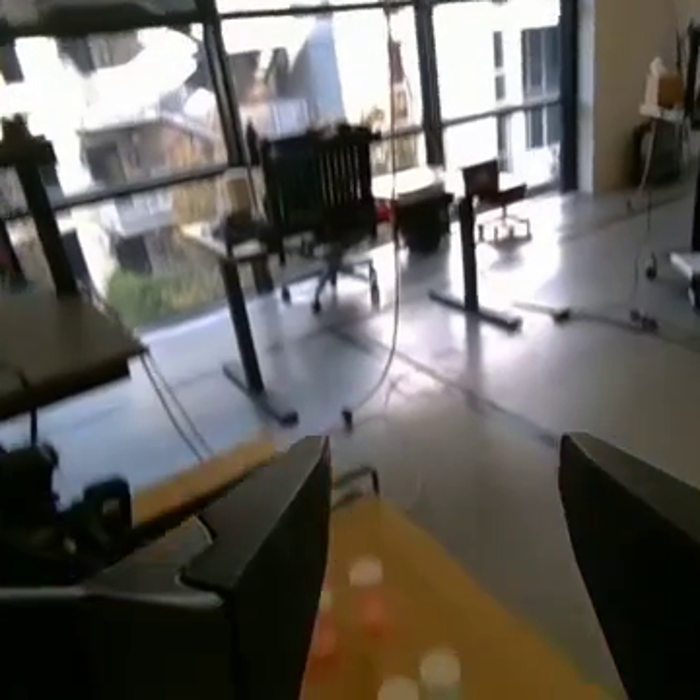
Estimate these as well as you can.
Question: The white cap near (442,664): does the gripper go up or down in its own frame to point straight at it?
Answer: down

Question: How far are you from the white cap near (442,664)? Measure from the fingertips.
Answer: 438mm

